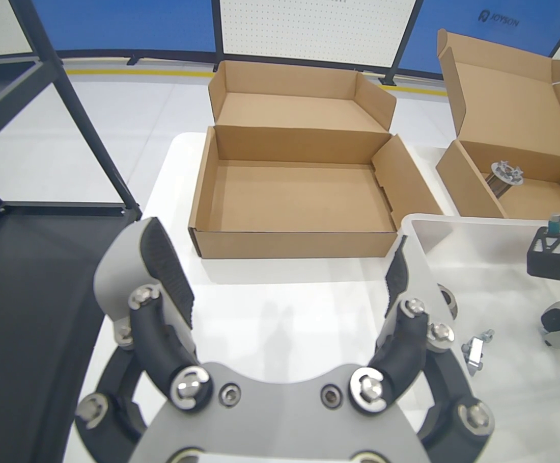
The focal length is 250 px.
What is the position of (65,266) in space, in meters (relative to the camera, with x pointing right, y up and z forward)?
(-0.444, -0.073, 0.470)

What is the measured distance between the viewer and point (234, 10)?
1.467 metres

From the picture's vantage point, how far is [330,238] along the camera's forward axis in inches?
11.91

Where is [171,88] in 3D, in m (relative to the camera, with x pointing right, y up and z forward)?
(-0.745, 0.977, 1.590)

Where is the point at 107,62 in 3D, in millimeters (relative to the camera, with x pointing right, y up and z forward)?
(-1332, 1297, 1713)

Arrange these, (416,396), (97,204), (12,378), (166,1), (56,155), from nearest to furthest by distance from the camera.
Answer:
(416,396) → (12,378) → (97,204) → (56,155) → (166,1)

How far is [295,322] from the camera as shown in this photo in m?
0.289

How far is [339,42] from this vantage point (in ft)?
5.491

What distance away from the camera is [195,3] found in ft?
4.605

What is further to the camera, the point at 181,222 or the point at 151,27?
the point at 151,27

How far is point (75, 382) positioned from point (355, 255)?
48.7cm

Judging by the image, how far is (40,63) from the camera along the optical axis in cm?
29.4

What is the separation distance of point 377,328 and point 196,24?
201.6cm

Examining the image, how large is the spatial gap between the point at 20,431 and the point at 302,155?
0.629 metres

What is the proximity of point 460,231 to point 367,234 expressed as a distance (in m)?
0.114

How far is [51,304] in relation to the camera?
423 mm

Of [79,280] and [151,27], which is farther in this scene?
[151,27]

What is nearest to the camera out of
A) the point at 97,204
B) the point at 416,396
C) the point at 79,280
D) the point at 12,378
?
the point at 416,396

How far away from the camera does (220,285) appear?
0.998 ft

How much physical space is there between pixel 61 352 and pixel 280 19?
79.45 inches

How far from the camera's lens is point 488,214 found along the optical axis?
0.361 m

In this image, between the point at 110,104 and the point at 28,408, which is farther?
the point at 110,104

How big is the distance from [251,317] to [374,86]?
19.27 inches
